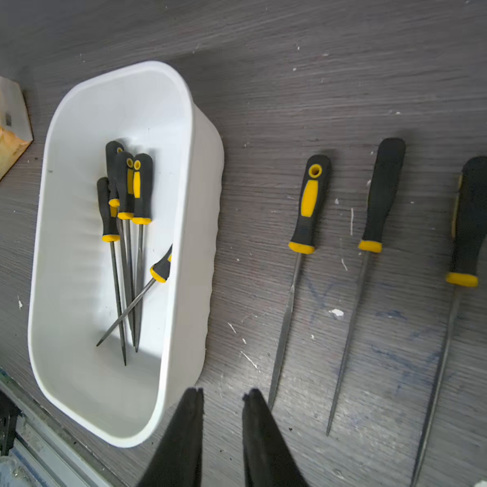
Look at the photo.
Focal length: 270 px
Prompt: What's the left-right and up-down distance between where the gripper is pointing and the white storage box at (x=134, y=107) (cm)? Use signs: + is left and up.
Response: [+8.0, +8.2]

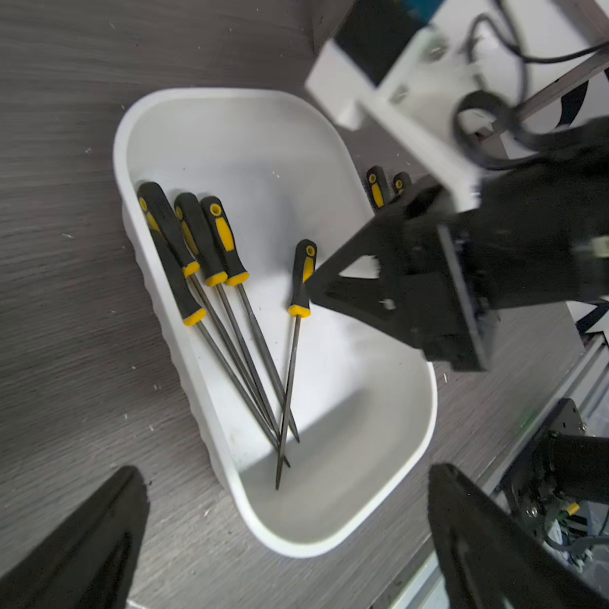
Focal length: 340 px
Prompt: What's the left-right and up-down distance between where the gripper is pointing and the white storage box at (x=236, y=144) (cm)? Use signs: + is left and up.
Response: [+3.3, +6.6]

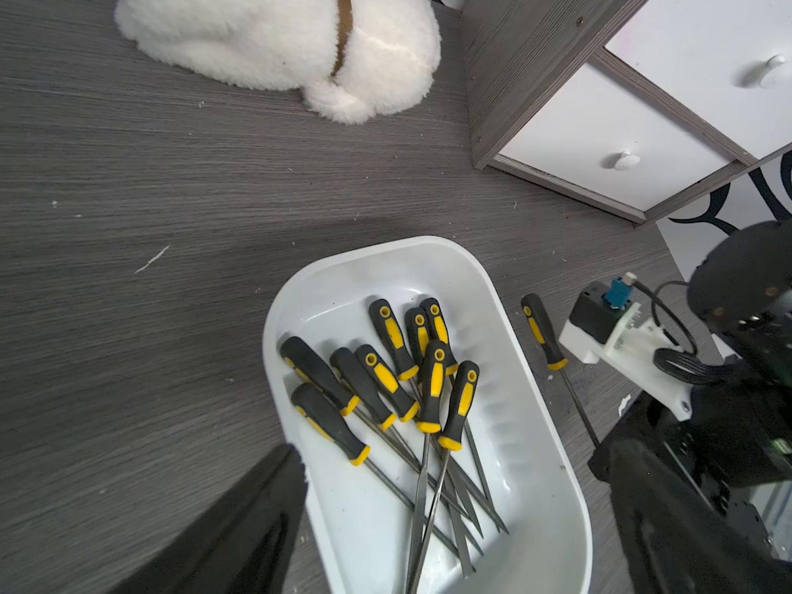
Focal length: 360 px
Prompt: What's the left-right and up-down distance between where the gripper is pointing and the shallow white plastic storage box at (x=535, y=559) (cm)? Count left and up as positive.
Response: [-6.0, -20.1]

